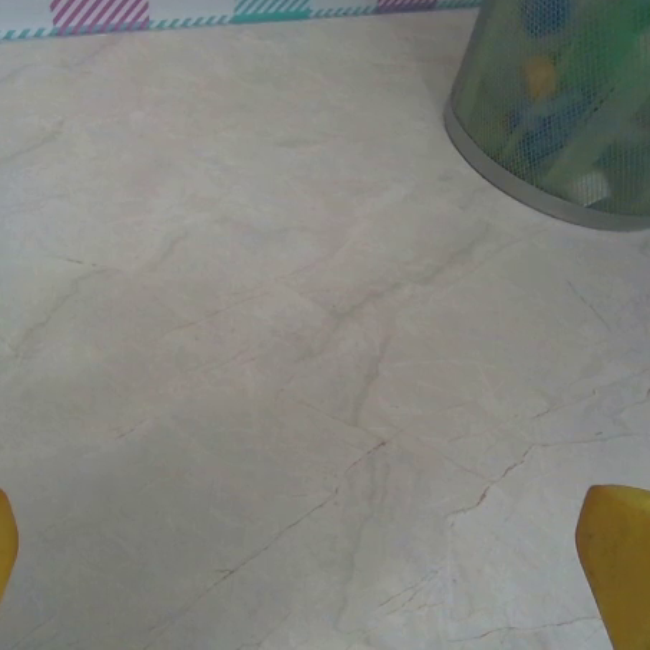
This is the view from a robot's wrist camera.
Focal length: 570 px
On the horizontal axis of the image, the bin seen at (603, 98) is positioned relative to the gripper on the right.
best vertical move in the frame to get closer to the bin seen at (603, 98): up
